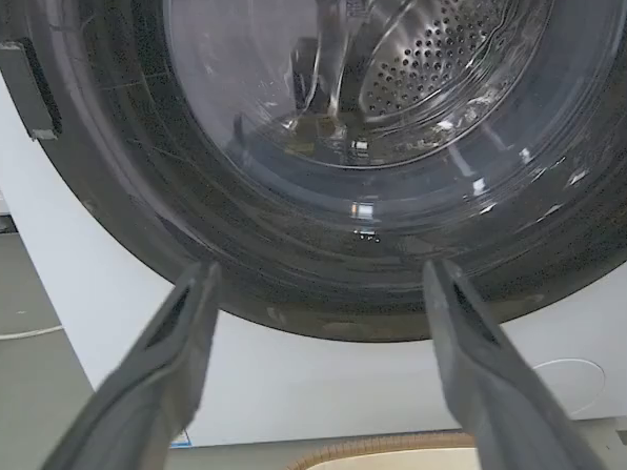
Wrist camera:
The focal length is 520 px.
Question: Can you tell how far pixel (376, 358) is from the camera? Round it.
Answer: From the lens, pixel (376, 358) is about 20 in away.

Question: Give the 3D distance separating pixel (376, 358) and pixel (214, 216). Round it.
Answer: The Euclidean distance from pixel (376, 358) to pixel (214, 216) measures 9 in.

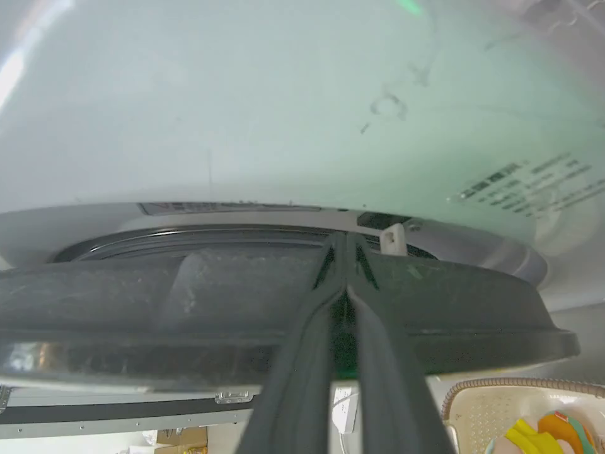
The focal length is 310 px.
Question: Can you tell how far pixel (589, 424) is from the camera? Round it.
Answer: From the lens, pixel (589, 424) is about 15 in away.

Question: Give the 3D distance separating pixel (601, 342) and pixel (589, 424). Round it.
Answer: The Euclidean distance from pixel (601, 342) to pixel (589, 424) measures 5 in.

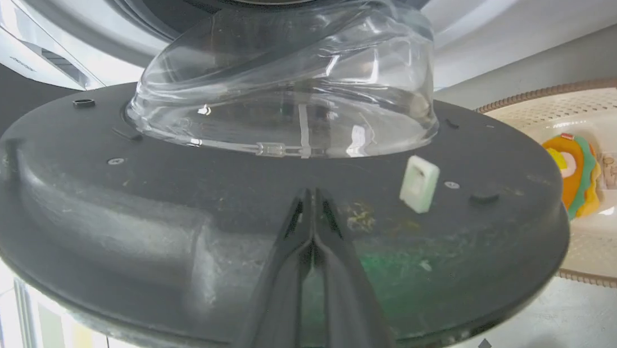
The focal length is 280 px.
Question: Can you tell how far pixel (588, 96) is from the camera? Round it.
Answer: From the lens, pixel (588, 96) is about 13 in away.

Question: Give the 3D distance separating pixel (601, 66) and pixel (500, 107). Round it.
Answer: The Euclidean distance from pixel (601, 66) to pixel (500, 107) measures 6 in.

